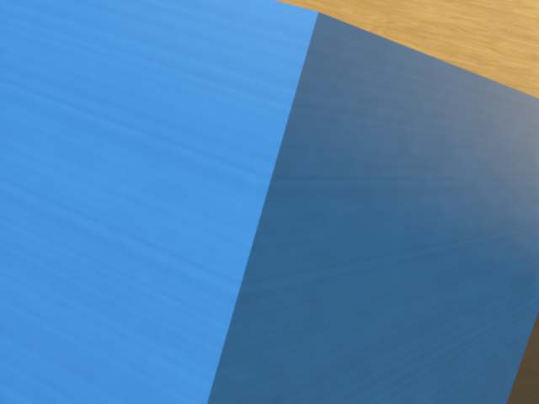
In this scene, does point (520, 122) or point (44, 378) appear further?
point (520, 122)

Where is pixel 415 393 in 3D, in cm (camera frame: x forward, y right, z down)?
(26.4, 4.4, 5.8)

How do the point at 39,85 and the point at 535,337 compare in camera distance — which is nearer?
the point at 39,85

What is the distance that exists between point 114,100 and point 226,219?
31 millimetres

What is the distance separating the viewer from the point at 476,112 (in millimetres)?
222

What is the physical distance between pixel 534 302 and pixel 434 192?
203mm

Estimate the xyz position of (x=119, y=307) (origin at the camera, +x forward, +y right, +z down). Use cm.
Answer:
(15.4, -2.6, 1.9)

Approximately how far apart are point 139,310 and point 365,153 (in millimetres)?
52

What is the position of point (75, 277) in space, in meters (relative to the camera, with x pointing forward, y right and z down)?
(0.159, -0.035, 0.014)

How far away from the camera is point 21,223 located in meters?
0.17

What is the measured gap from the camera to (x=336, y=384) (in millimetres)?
199

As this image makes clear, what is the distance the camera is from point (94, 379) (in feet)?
0.52

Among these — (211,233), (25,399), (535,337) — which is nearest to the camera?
(211,233)

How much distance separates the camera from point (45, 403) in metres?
0.16

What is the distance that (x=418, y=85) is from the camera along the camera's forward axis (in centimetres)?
18.1

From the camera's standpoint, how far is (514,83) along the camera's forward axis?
2.71m

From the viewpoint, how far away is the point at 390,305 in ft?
0.70

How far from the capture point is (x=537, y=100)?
27.5 centimetres

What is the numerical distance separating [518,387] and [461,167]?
0.54 m

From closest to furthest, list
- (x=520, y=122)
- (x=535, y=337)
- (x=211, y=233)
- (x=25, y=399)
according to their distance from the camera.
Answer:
(x=211, y=233) → (x=25, y=399) → (x=520, y=122) → (x=535, y=337)

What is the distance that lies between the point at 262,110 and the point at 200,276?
0.03 metres

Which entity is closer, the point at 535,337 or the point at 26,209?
the point at 26,209
